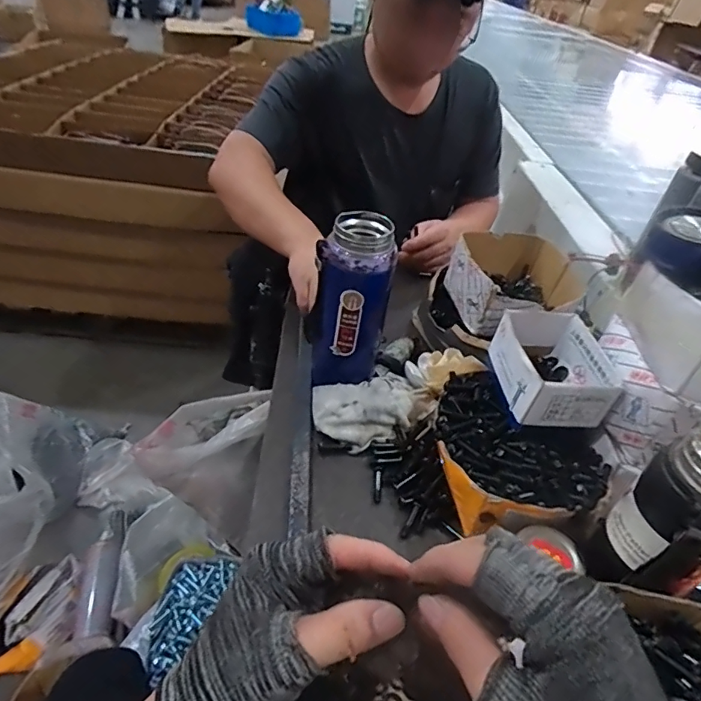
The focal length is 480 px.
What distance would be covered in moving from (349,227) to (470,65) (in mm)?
644

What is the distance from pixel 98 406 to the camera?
54.38 inches

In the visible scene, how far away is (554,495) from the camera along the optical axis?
44.5 centimetres

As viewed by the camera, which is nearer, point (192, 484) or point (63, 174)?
point (192, 484)

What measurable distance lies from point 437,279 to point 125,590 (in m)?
0.803

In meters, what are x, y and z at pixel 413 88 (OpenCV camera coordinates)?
(0.120, -0.497, 0.910)

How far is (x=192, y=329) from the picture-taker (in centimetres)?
150.2

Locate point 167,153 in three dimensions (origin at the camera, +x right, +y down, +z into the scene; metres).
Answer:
(-0.455, -0.491, 1.195)

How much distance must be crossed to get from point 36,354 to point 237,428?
0.949 m

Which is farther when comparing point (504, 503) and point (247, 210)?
point (247, 210)

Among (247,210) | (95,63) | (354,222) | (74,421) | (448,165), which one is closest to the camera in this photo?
(354,222)

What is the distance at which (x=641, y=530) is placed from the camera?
0.371 metres

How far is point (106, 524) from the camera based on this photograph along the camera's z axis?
1080 mm

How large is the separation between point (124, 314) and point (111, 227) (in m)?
0.317

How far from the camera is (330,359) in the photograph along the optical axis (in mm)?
574

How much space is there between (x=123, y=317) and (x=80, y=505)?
595 mm

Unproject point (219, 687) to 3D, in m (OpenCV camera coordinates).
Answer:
(-0.065, 0.168, 0.239)

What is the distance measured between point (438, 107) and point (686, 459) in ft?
2.724

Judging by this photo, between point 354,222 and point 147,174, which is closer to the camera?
point 354,222

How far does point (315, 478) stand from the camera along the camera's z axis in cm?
51.2

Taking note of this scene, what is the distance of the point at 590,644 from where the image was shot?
18.3cm

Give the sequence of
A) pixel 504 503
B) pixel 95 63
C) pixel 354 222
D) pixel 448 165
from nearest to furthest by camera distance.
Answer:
pixel 504 503, pixel 354 222, pixel 448 165, pixel 95 63

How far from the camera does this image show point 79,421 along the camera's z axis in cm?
120.1
